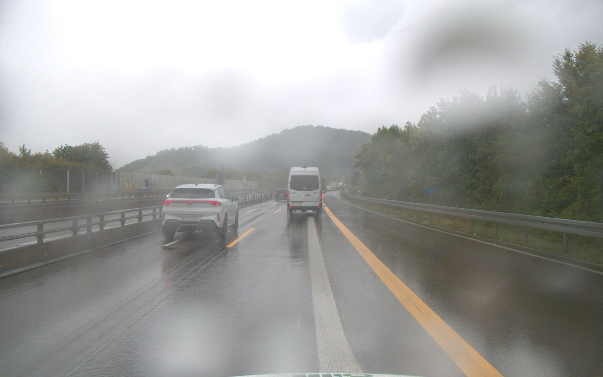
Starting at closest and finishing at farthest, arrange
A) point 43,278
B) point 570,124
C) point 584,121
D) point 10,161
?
point 43,278 → point 584,121 → point 570,124 → point 10,161

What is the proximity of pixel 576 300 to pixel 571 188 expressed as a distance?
1318 centimetres

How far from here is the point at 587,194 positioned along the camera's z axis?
18.6 meters

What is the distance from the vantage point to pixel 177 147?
13.9m

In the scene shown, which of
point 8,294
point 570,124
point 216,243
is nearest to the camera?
point 8,294

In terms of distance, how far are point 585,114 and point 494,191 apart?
8.13m

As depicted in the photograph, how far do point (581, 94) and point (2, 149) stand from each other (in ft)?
220

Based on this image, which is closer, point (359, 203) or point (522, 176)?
point (522, 176)

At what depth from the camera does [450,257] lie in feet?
76.1

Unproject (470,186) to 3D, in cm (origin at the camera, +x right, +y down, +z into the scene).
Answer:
(910, 6, 2812)

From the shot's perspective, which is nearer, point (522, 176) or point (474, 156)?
point (522, 176)

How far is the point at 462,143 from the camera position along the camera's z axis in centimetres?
3028

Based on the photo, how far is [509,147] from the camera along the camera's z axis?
23965mm

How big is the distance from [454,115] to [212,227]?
21.9 m

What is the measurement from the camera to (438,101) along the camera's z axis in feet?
103

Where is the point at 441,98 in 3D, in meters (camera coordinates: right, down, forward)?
(8.35, -5.16, 31.43)

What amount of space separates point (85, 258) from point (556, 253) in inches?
420

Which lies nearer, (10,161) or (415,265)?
(415,265)

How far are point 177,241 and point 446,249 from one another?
45.0 feet

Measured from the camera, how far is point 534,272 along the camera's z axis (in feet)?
46.2

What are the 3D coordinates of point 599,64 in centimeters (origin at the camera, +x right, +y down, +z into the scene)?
(969, -380, 1678)

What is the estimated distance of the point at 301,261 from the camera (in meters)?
27.2

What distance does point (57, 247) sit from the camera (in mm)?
10285
